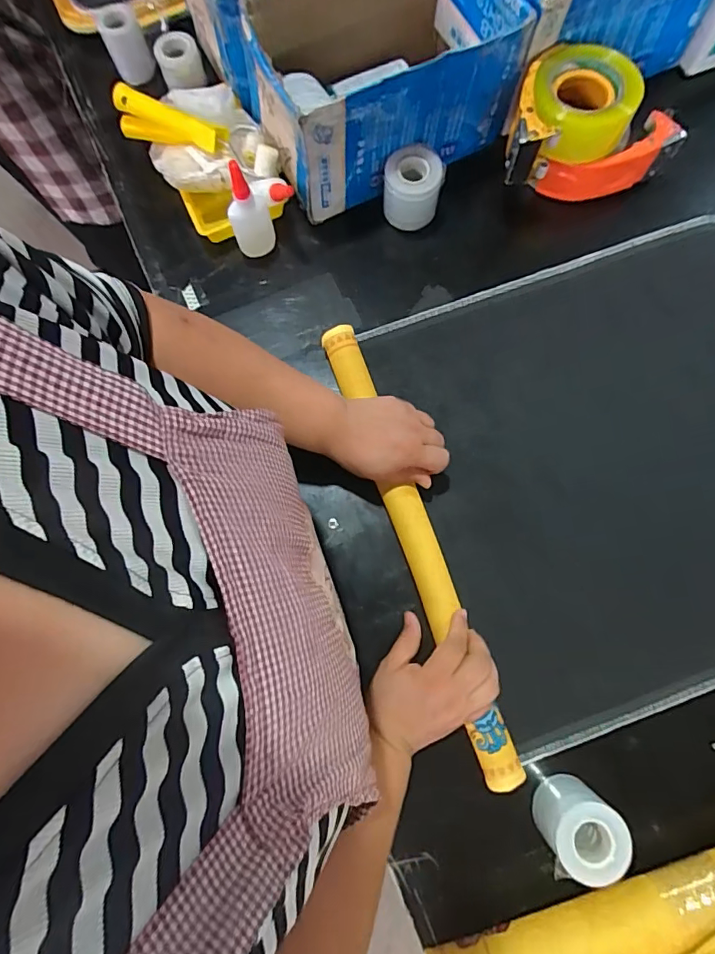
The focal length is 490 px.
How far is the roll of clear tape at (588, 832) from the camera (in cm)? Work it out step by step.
Edge pixels: (558, 774), (607, 887)
Actual size ≈ 11.5 cm
Size in the image = √((607 − 558)² + (887 − 774)²) = 123 px
Distance = focal length × actual size / size in the image = 490 × 11.5 / 123 = 45.8 cm
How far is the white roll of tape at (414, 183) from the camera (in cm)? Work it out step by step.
Edge pixels: (414, 144), (414, 232)
Actual size ≈ 10.8 cm
Size in the image = 232 − 144 = 88 px
Distance = focal length × actual size / size in the image = 490 × 10.8 / 88 = 60.1 cm
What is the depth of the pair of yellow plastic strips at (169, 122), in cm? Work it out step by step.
Edge pixels: (112, 98), (223, 147)
Actual size ≈ 14.7 cm
Size in the image = √((223 − 112)² + (147 − 98)²) = 121 px
Distance = focal length × actual size / size in the image = 490 × 14.7 / 121 = 59.5 cm
